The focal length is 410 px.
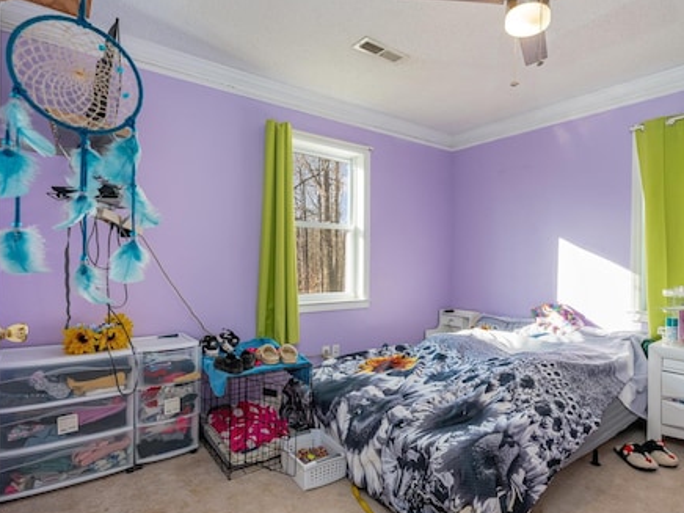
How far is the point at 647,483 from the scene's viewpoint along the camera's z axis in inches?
80.1

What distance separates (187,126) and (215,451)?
2.14 meters

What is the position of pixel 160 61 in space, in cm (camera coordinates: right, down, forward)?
(-116, -127, 289)

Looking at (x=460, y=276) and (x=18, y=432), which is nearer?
(x=18, y=432)

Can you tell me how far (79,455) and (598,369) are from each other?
2963 mm

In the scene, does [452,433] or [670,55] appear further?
[670,55]

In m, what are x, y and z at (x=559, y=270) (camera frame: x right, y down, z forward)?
(1.91, 0.13, 3.42)

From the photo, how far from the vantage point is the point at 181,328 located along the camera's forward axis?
9.83 feet

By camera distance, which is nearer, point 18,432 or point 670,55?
point 18,432

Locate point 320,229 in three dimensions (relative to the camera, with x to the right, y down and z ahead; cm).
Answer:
(-17, -24, 384)

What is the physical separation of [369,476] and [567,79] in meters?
3.04

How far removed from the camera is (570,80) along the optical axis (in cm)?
300

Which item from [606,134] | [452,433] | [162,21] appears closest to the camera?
[452,433]

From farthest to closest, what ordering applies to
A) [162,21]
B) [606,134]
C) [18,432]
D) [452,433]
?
[606,134], [162,21], [18,432], [452,433]

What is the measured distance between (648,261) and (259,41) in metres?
3.07

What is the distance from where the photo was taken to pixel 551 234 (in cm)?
350

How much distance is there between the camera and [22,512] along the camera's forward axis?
80.8 inches

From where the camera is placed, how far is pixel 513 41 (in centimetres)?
249

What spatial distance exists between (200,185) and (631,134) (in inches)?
129

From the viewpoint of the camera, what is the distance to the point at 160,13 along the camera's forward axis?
249 centimetres

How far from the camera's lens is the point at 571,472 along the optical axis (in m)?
2.17

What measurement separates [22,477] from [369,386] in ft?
5.78

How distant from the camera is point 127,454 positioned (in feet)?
7.94
